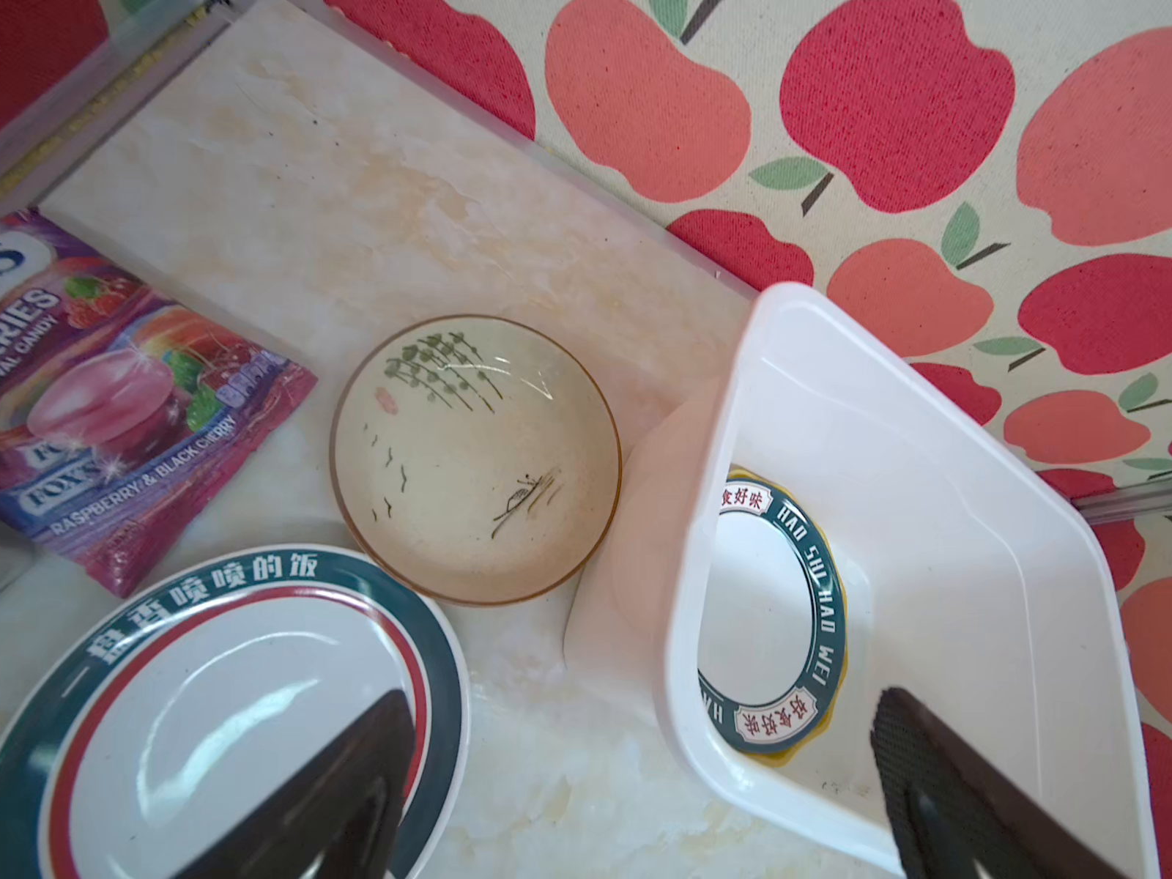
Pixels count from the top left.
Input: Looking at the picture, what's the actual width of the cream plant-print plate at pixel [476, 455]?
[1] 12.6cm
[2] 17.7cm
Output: 2
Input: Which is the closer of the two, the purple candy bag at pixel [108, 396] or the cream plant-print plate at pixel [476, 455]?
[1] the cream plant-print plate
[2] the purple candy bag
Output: 2
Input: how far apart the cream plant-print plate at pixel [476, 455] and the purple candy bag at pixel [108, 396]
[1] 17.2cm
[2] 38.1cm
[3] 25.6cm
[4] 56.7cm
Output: 1
